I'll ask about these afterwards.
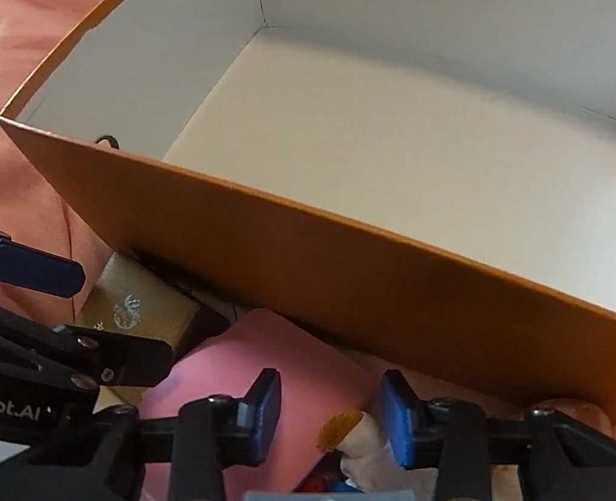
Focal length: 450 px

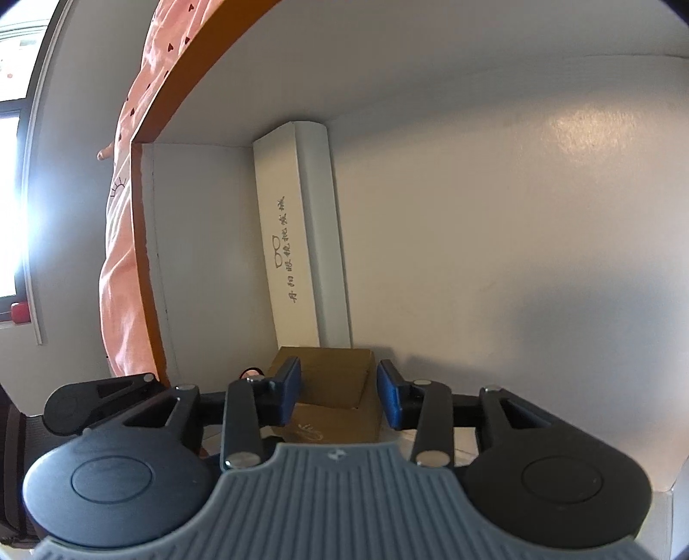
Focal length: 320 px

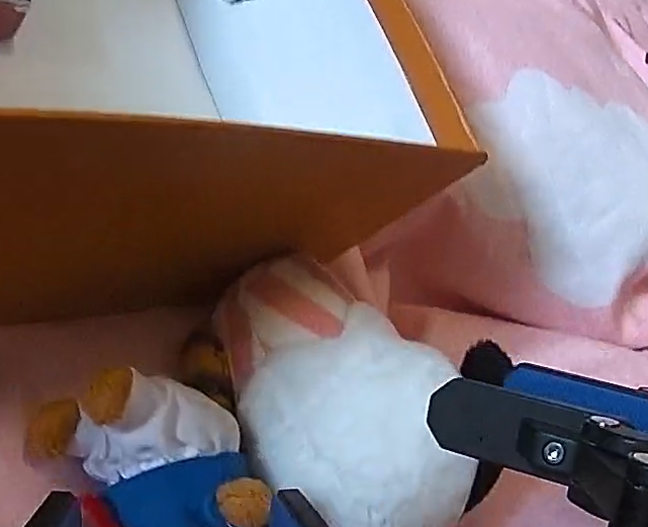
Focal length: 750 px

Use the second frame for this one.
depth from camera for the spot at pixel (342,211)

Around 19.8cm.

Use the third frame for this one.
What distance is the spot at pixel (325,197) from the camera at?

That's 23.5cm.

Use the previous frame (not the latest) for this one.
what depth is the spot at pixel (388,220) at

I'd estimate 17.7cm.

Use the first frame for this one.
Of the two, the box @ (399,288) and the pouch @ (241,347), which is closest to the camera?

Should be the box.

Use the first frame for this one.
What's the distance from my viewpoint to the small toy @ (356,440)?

Its depth is about 15.9cm.

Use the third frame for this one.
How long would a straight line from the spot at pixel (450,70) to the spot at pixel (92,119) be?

Just about 23.2cm.

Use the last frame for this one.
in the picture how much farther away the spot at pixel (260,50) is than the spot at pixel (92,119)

18.1cm.

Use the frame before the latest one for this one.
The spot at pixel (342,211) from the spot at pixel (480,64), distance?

12.0cm

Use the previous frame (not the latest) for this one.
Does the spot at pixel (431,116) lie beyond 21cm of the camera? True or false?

False.

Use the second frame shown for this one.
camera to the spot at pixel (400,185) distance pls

The spot at pixel (400,185) sits about 16.7cm away.

